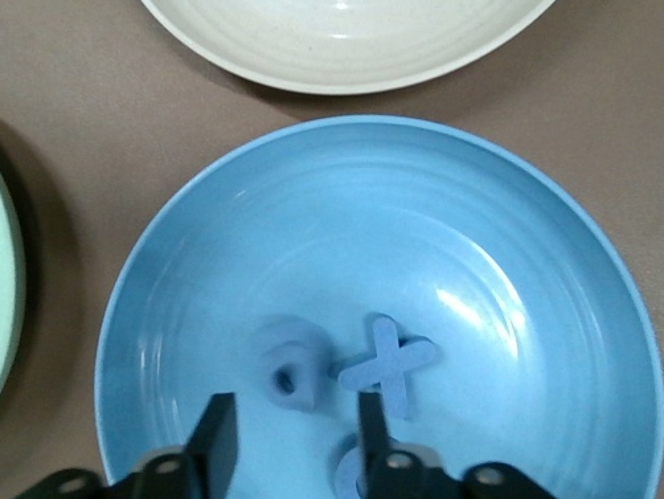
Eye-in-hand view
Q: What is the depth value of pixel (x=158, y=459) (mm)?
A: Approximately 118 millimetres
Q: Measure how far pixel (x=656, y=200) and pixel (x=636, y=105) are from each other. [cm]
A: Approximately 3.6 centimetres
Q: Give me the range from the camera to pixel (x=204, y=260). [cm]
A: Approximately 19.6 centimetres
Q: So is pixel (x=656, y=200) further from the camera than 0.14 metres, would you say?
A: Yes
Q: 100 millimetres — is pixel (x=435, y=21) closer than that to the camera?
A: No
